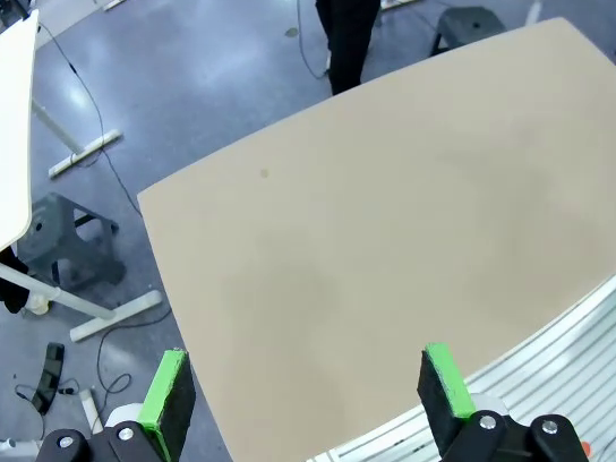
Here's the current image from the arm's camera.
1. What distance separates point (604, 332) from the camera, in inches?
27.4in
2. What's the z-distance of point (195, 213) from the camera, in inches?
30.5in
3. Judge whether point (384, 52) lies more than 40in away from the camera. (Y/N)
Y
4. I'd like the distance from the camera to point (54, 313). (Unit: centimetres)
174.7cm
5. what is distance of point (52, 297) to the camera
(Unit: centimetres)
127.6cm
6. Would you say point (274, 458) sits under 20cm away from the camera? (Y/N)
N
